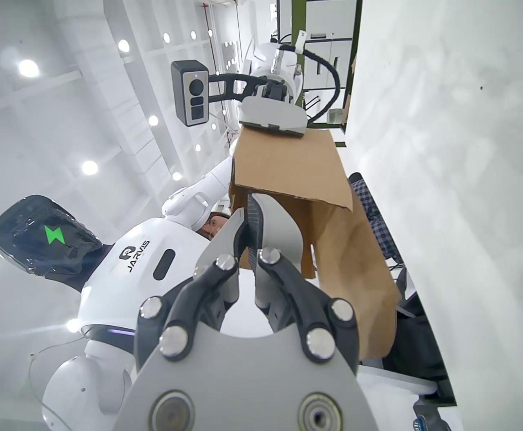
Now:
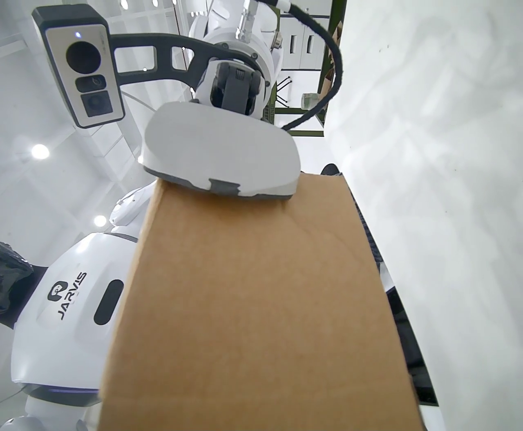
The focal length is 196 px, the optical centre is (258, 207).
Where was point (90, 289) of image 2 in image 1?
[152, 253]
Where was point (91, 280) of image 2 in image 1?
[153, 246]
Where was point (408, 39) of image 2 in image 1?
[398, 61]
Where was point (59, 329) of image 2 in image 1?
[127, 279]
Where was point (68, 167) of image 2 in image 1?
[113, 182]
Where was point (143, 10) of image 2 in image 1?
[182, 43]
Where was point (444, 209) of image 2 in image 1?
[428, 183]
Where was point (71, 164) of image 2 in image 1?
[116, 179]
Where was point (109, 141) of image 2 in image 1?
[149, 160]
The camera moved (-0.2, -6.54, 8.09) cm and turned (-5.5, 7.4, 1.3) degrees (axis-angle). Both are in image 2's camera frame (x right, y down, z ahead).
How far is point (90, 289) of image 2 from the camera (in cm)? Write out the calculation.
Match in image 1: (152, 253)
Lens distortion: too large to triangulate
Estimated depth ≈ 28.4 cm
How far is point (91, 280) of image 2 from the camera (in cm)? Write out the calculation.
Match in image 1: (153, 246)
Lens distortion: too large to triangulate
Estimated depth ≈ 29.1 cm
